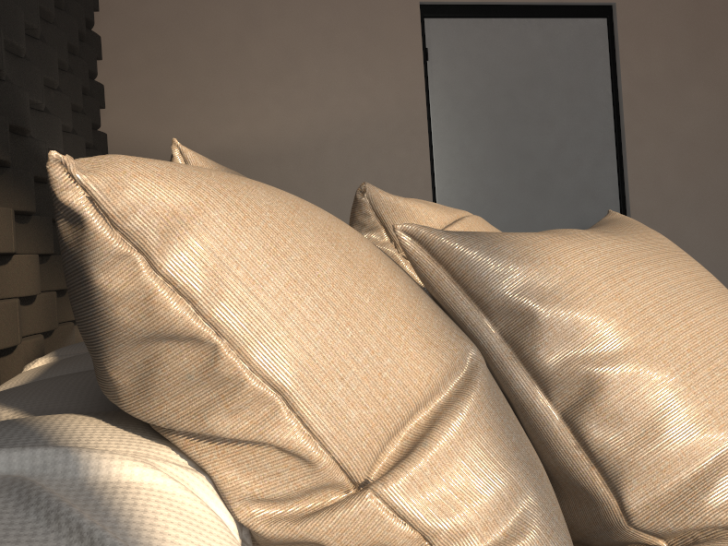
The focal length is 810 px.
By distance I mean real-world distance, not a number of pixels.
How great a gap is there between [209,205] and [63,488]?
0.23 m

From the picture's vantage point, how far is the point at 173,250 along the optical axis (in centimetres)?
63

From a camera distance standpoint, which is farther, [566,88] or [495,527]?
[566,88]

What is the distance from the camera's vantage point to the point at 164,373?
2.20 feet

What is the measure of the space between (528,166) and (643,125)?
2.06 ft

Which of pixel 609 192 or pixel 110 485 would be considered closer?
pixel 110 485

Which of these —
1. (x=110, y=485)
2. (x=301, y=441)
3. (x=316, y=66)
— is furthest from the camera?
(x=316, y=66)

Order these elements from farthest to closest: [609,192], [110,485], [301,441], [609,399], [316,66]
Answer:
[609,192] → [316,66] → [609,399] → [301,441] → [110,485]

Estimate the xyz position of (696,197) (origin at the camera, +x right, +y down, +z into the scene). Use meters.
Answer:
(1.67, -0.38, 3.95)

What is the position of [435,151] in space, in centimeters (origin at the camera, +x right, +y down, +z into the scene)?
(34, -58, 381)

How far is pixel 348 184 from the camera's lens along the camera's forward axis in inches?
146

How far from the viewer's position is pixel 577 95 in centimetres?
391

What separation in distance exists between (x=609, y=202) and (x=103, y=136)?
2.35m

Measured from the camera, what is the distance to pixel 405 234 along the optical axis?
809mm

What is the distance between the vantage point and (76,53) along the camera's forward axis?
9.44ft

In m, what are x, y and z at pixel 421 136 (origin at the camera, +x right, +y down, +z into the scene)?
(0.27, -0.63, 3.75)

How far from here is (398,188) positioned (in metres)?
3.74

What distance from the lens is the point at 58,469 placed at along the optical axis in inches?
25.2

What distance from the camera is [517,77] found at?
12.7 feet

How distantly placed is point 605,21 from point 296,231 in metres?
3.67

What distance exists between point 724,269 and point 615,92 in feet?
3.47

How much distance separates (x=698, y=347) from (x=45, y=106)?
2144 millimetres
